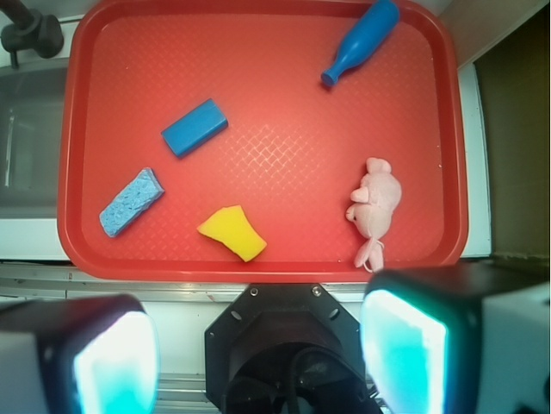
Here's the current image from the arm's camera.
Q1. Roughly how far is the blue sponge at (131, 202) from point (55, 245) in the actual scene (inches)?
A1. 4.0

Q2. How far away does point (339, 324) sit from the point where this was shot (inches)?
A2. 10.4

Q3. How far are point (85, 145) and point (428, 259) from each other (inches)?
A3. 14.7

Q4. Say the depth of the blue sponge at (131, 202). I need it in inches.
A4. 10.6

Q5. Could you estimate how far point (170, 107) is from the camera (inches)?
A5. 11.5

